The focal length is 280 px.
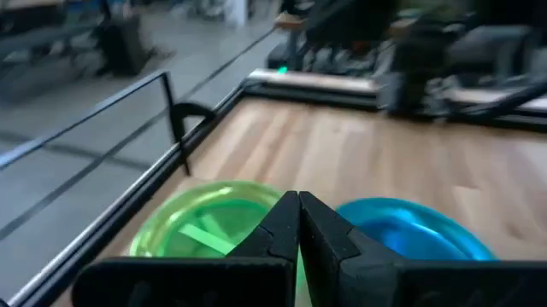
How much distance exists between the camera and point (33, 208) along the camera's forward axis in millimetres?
1490

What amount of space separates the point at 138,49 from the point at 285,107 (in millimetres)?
3234

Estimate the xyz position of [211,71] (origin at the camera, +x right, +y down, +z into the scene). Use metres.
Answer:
(-0.733, -0.975, 3.175)

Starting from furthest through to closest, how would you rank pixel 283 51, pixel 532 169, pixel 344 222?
pixel 283 51, pixel 532 169, pixel 344 222

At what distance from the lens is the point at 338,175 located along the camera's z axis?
1.380 feet

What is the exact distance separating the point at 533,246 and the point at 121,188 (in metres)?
1.78

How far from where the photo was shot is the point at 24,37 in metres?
2.48

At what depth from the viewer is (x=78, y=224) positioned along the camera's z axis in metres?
1.40

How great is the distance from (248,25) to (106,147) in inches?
153.31

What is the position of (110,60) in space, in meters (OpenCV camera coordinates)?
(-1.814, -1.058, 3.024)

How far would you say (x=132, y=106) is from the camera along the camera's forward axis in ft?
8.24

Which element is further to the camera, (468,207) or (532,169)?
(532,169)

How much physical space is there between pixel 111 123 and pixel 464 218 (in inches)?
98.73

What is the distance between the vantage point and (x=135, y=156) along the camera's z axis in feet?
6.16

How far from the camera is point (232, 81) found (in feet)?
9.68

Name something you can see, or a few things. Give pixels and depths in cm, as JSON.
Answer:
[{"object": "blue plate", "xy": [412, 232], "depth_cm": 27.3}, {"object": "green plate", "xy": [201, 232], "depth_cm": 27.8}]

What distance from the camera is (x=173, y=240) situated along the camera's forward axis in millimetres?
267

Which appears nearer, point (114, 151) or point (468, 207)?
point (468, 207)
